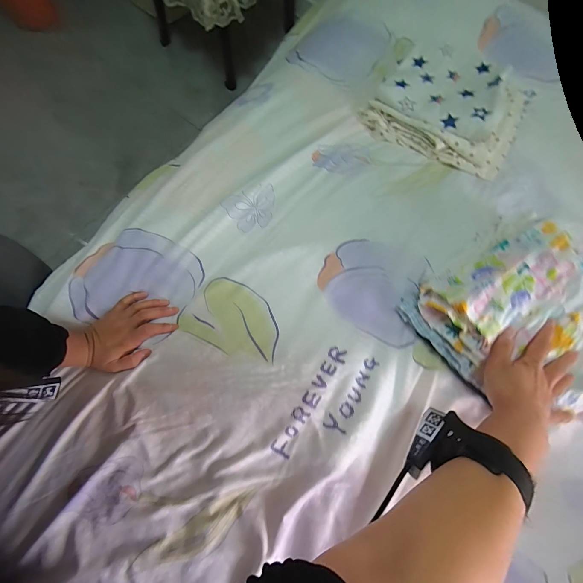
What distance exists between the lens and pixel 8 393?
1.060 feet

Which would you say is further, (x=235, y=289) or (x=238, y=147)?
(x=238, y=147)

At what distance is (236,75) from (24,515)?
1336 millimetres

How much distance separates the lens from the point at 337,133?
487 mm

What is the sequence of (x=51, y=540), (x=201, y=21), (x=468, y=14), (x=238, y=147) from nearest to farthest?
(x=51, y=540)
(x=238, y=147)
(x=468, y=14)
(x=201, y=21)

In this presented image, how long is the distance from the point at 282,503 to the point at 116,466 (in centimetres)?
22.4

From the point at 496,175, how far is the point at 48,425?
80.1 cm

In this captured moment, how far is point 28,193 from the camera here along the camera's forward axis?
0.927 meters

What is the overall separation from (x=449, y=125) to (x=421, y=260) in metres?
0.231

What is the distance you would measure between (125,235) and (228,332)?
0.772 ft

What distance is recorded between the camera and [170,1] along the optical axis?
875 mm

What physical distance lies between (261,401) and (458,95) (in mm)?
584

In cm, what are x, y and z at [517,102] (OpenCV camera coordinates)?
(39.9, -33.5, 47.5)

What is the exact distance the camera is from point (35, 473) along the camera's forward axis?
14.00 inches

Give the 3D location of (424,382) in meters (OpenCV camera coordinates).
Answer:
(0.196, 0.135, 0.397)

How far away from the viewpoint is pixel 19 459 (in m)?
0.367

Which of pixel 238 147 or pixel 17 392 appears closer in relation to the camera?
pixel 17 392

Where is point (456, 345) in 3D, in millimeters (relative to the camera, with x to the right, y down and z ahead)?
(224, 73, 365)

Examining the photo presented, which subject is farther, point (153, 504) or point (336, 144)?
point (336, 144)

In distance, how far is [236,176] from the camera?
0.463 metres

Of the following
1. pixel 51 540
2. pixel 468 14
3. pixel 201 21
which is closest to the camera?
pixel 51 540

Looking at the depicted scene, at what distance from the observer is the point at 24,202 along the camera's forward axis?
37.16 inches

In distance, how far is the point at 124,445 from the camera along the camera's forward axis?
0.357 metres
